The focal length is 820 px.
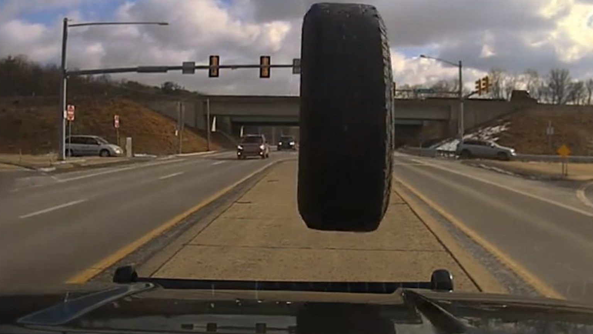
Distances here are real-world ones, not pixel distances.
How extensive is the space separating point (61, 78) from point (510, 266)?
37624 millimetres

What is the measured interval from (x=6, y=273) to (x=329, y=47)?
5.79 meters

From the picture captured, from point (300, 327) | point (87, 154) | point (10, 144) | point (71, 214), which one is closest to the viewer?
point (300, 327)

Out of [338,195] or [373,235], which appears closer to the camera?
[338,195]

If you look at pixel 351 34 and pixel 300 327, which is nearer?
pixel 300 327

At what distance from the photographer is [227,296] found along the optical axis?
172 inches

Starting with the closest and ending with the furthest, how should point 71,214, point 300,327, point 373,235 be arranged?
point 300,327 → point 373,235 → point 71,214

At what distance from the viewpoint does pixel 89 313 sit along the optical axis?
10.8 ft

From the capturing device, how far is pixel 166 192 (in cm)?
2237

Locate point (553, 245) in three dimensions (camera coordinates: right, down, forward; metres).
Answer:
(3.92, 1.20, 12.49)

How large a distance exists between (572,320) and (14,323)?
227 centimetres

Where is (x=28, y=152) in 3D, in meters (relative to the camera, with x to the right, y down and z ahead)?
(-23.43, -1.26, 71.35)

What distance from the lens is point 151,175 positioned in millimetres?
32595

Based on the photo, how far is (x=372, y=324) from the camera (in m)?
3.16

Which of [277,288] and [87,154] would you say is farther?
[87,154]

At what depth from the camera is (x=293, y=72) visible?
38144 mm

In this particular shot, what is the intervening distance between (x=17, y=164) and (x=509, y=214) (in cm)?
2965

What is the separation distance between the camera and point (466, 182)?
3015 centimetres

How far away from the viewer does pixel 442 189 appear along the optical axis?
25950 mm

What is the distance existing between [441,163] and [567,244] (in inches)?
1564

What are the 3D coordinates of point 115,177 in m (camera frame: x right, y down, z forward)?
(-6.88, 0.39, 31.00)

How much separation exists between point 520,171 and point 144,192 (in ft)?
78.6

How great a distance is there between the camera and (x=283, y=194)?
22.3 meters
